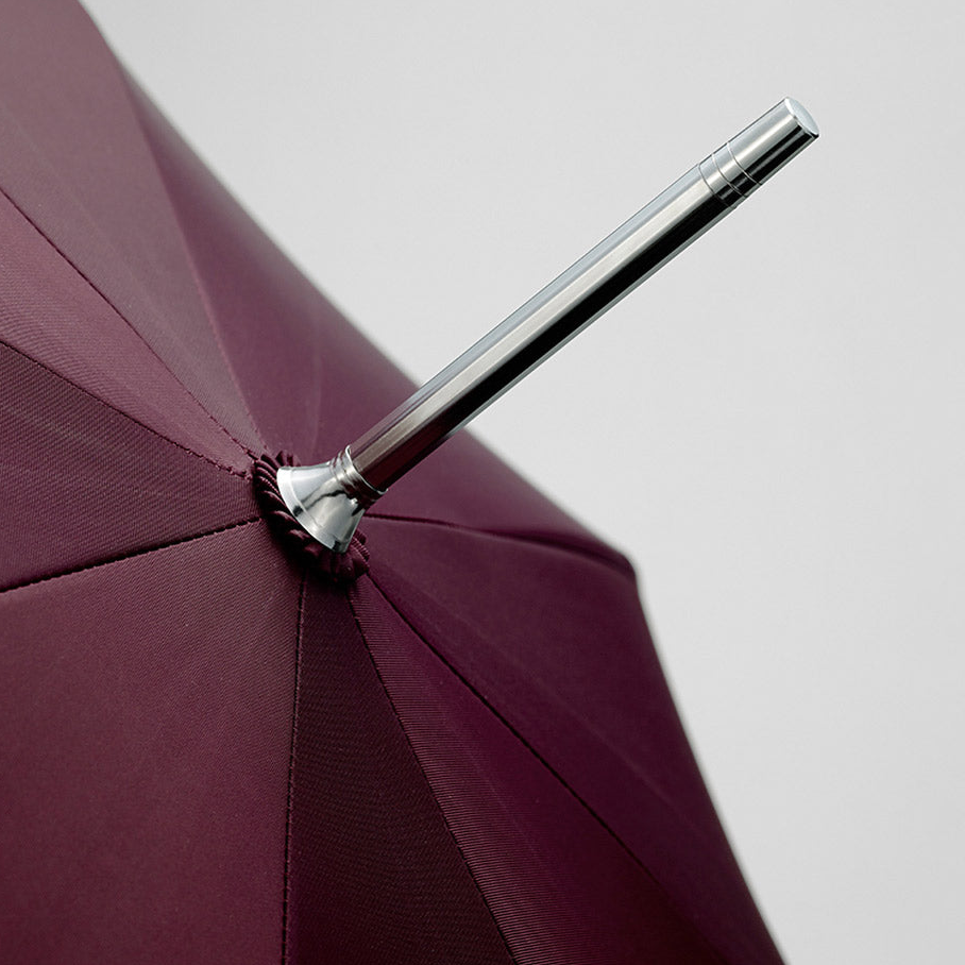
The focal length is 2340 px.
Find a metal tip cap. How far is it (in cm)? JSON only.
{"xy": [773, 139], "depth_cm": 35.1}
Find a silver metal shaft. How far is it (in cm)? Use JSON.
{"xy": [542, 328], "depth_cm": 36.3}
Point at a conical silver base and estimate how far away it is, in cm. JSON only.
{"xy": [327, 498], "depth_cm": 37.9}
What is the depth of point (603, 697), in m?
0.465
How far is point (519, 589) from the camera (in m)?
0.461
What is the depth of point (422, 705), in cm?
39.2
